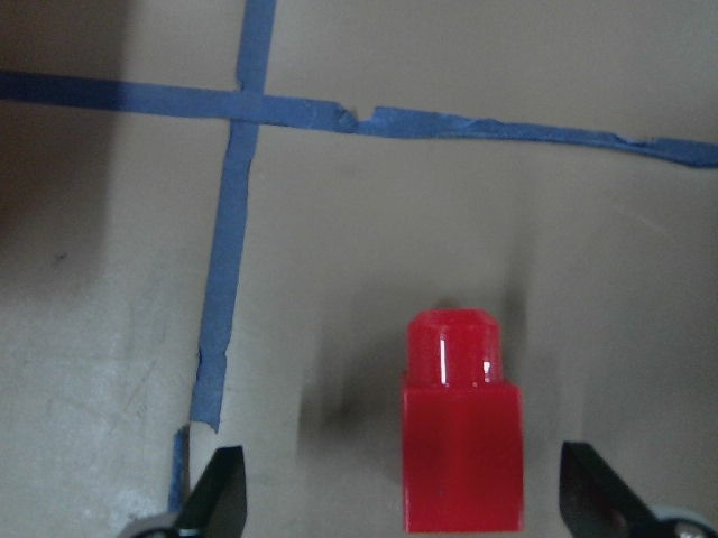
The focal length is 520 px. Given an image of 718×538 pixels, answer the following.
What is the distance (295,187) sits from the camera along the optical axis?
0.560 feet

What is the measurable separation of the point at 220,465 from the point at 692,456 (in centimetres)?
14.4

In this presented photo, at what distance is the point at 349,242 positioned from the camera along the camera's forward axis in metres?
0.170

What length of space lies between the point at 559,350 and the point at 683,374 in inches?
1.55

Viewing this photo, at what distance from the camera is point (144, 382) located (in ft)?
0.564

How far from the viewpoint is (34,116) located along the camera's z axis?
175 mm

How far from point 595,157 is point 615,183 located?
1.0cm

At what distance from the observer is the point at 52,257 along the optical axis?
17.4cm

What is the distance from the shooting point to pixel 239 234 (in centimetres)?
17.1

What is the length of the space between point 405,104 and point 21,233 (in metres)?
0.135

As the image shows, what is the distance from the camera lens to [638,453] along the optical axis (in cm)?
16.4

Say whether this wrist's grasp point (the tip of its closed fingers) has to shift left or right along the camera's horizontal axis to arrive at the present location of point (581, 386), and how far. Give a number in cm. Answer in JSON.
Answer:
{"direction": "right", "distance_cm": 5.8}

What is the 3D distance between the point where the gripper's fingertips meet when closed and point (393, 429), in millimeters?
10

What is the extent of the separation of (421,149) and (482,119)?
22mm

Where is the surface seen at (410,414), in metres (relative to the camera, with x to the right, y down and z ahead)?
(0.013, 0.038, 0.137)

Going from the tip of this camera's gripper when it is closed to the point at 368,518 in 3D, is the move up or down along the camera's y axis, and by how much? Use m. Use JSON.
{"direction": "down", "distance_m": 0.023}

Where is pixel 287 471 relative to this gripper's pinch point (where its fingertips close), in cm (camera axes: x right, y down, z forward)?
(-3.6, 0.8, 0.9)

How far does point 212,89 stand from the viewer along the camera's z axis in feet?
0.567

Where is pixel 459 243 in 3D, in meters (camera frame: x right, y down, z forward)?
(0.032, -0.008, 0.168)

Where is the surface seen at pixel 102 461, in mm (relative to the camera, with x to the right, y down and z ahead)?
(-85, 64, 172)

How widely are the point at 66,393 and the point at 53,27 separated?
124 millimetres

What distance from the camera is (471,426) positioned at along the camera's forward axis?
0.136 m
